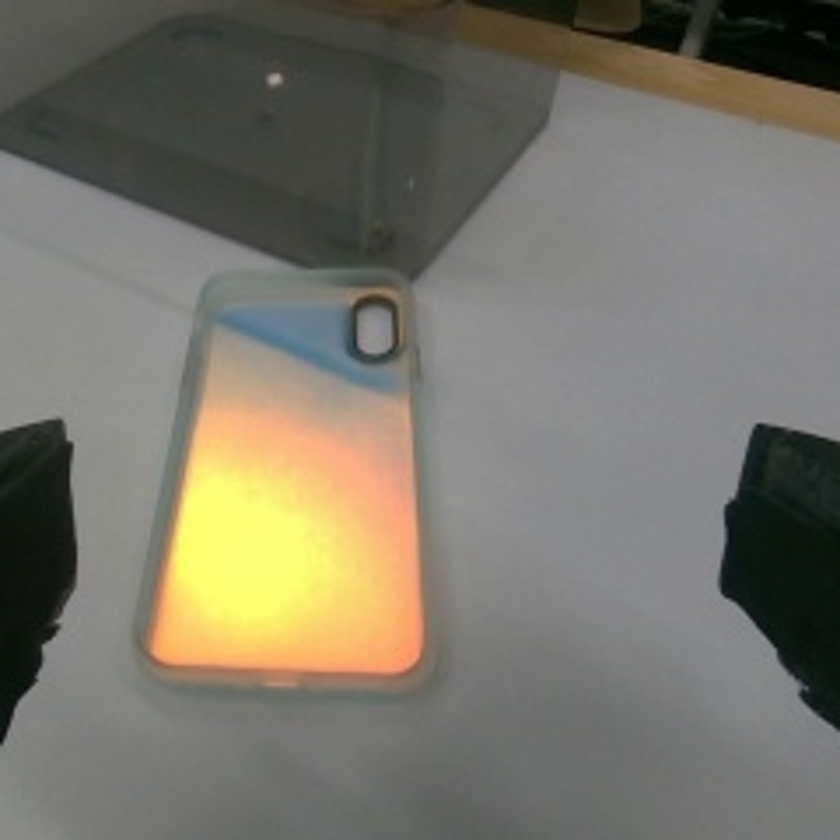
Query: The phone case width in m?
Result: 0.072 m
Query: What is the depth value of the phone case in m?
Result: 0.213 m
